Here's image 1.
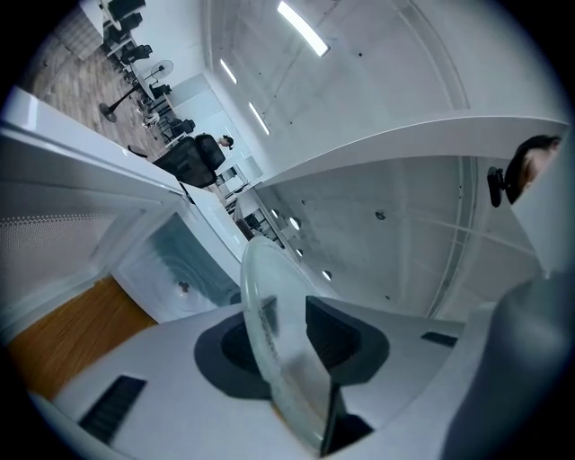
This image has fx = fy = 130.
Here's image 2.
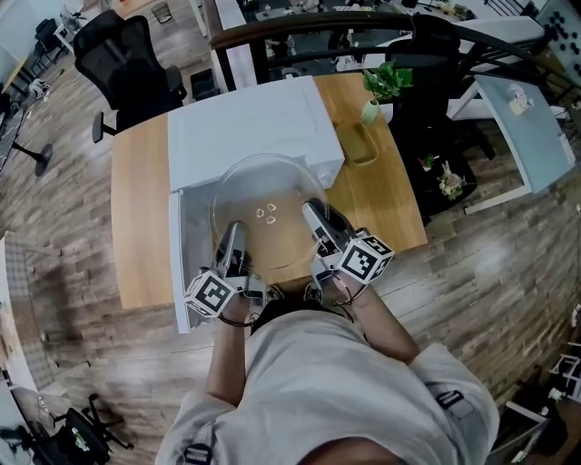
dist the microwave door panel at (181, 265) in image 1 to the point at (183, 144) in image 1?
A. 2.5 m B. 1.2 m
B
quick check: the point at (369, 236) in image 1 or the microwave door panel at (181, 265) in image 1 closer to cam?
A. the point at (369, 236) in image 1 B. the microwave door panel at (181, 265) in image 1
B
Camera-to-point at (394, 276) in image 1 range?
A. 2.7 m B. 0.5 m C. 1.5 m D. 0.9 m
A
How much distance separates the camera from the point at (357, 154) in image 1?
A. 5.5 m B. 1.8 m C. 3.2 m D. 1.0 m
D
